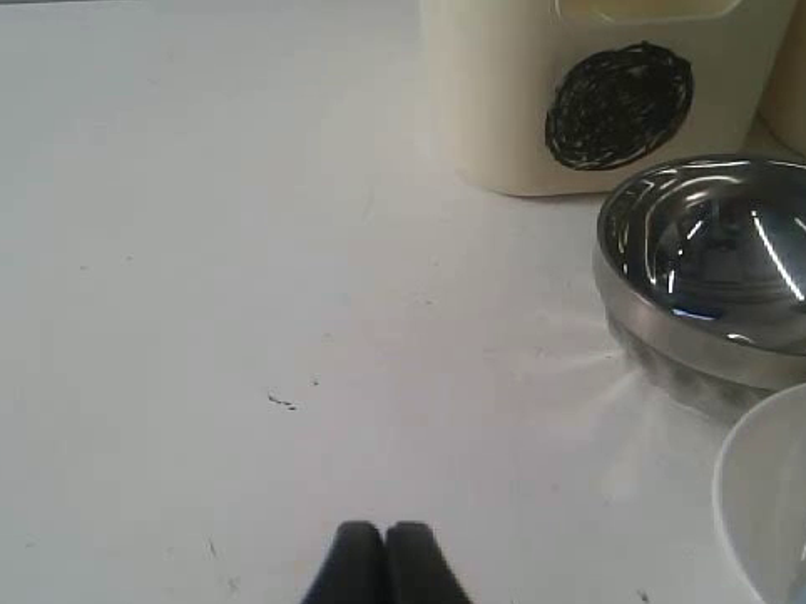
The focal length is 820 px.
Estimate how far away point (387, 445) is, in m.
0.284
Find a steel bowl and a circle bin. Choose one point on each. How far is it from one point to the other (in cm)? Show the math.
Steel bowl: pixel (751, 275), depth ~ 31.2 cm
Circle bin: pixel (592, 99), depth ~ 34.9 cm
Gap across the image ~ 9.2 cm
Depth gap = 34.9 - 31.2 = 3.7 cm
Straight-line distance = sqrt(gap across the image**2 + depth gap**2) = sqrt(9.2**2 + 3.7**2) = 9.9 cm
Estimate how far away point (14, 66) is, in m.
0.543
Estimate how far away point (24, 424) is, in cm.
29.3
